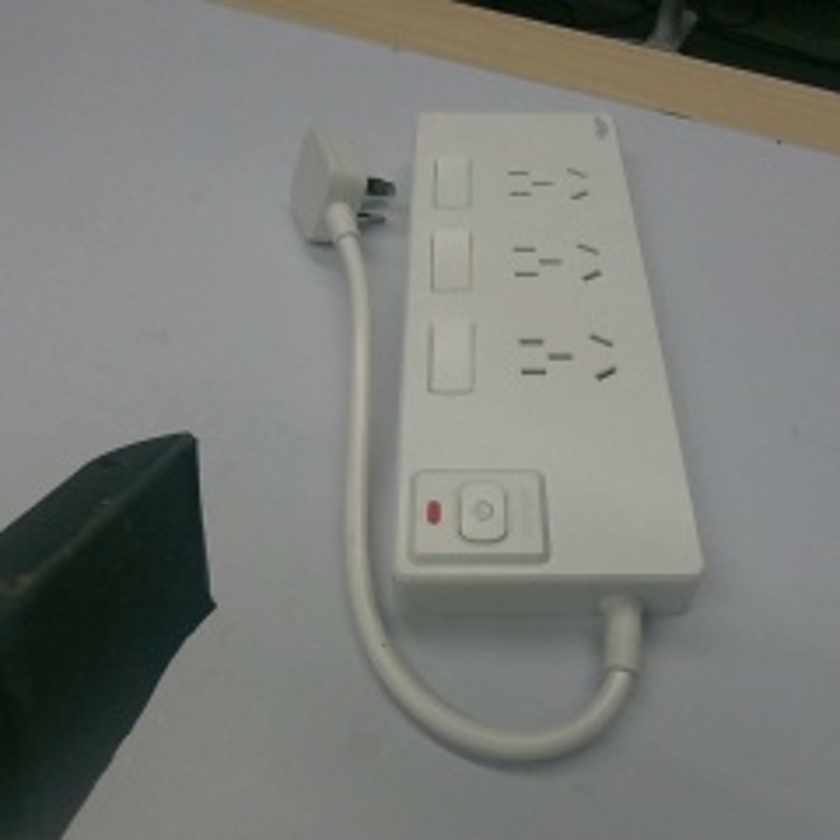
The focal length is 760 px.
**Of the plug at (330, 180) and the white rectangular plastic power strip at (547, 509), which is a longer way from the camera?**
The plug

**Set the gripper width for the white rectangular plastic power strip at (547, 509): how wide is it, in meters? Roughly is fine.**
0.08 meters

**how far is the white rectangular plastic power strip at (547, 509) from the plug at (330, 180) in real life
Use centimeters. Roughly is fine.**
15 centimeters

